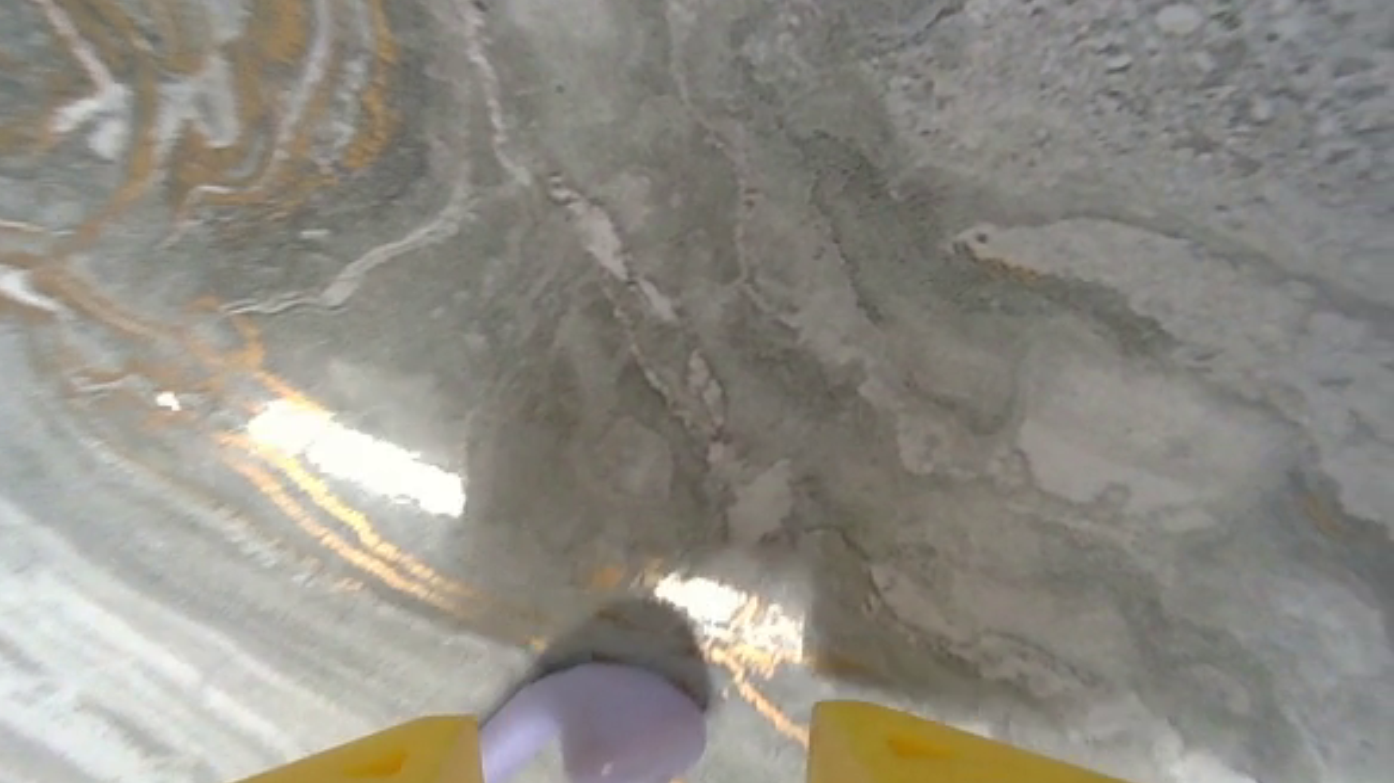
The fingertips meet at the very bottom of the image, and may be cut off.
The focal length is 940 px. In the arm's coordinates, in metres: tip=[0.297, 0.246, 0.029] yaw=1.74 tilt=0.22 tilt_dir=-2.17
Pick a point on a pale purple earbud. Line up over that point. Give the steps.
Pale purple earbud: at (626, 729)
Spot straight below the gripper: (657, 694)
Error right in the picture ≈ -0.003 m
Error up in the picture ≈ -0.004 m
Picture right, in the arm's axes = (cos(yaw), sin(yaw)) = (cos(1.74), sin(1.74)) = (-0.168, 0.986)
Picture up, in the arm's axes = (-sin(yaw), cos(yaw)) = (-0.986, -0.168)
Move = error right * picture right + error up * picture up = -0.003 * (-0.168, 0.986) + (-0.004) * (-0.986, -0.168) = (0.004, -0.002) m
Target = tip + move = (0.297, 0.246) + (0.004, -0.002) = (0.301, 0.244) m
Length of the move = sqrt(0.004^2 + (-0.002)^2) = 0.004 m
Lined up before moving (within 0.02 m)? 0.004 < 0.02, so yes
